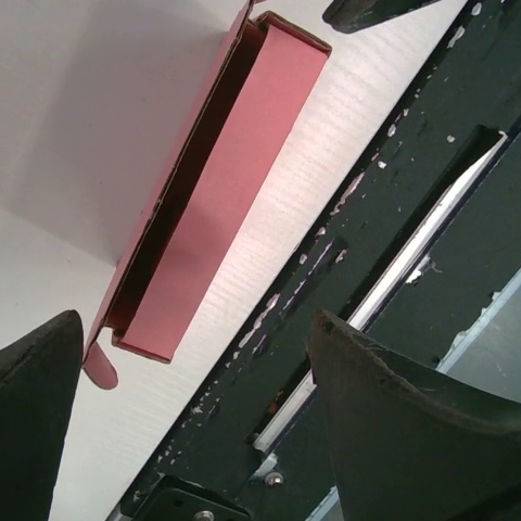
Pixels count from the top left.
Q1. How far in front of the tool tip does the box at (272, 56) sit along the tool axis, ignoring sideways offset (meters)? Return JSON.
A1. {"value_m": 0.063}

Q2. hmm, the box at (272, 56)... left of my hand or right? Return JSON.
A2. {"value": "right"}

